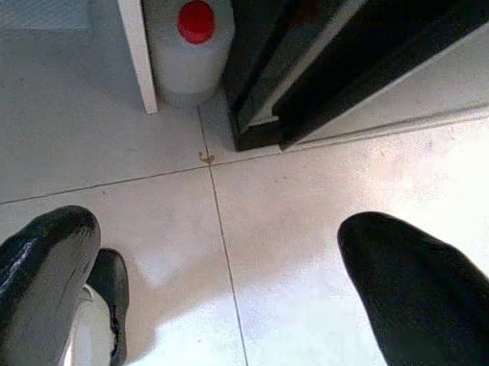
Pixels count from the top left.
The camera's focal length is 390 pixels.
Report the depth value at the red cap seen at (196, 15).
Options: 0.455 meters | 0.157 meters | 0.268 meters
0.455 meters
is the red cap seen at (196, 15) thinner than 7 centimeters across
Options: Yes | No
Yes
